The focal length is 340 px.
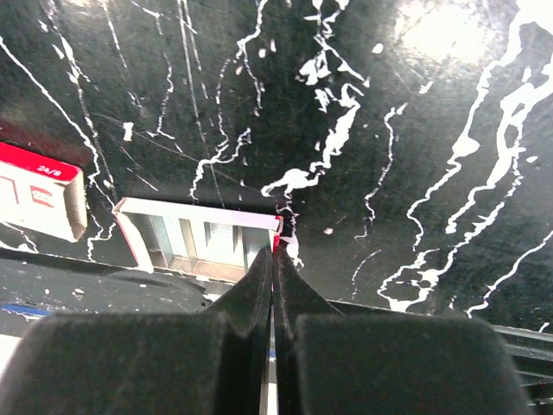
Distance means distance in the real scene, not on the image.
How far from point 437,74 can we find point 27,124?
0.14 meters

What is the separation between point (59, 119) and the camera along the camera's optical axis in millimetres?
122

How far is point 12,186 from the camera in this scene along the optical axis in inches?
5.23

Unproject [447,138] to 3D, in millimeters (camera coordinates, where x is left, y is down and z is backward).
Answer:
(-54, -23, -106)

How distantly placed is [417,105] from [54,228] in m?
0.15

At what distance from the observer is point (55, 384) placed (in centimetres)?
2.9

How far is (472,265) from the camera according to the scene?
146 mm

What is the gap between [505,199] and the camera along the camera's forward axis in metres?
0.12

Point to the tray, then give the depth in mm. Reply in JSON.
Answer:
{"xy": [199, 238], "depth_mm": 149}

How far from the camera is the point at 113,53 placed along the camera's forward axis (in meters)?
0.10

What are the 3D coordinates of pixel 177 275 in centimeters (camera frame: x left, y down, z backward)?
(5.4, 3.5, -18.4)

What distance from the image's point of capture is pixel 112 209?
153 millimetres

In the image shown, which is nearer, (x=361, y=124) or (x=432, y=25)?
(x=432, y=25)

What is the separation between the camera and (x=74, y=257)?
0.19 meters

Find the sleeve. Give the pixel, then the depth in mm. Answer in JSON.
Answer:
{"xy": [40, 199], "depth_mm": 136}

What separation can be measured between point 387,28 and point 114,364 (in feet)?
0.31

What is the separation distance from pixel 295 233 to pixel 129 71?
87 millimetres

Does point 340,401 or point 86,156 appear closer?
point 340,401

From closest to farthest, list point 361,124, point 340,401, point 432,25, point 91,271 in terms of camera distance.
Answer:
1. point 340,401
2. point 432,25
3. point 361,124
4. point 91,271
